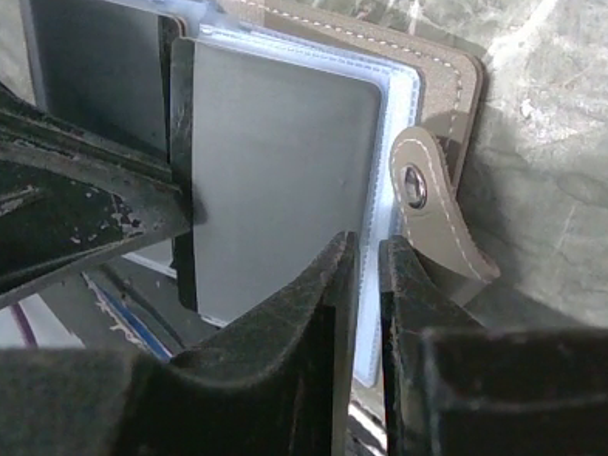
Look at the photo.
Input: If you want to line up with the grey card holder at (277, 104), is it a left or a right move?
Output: Left
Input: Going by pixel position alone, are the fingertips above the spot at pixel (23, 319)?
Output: Yes
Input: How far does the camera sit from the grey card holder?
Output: 146 mm
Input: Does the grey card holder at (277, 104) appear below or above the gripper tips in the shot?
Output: Above
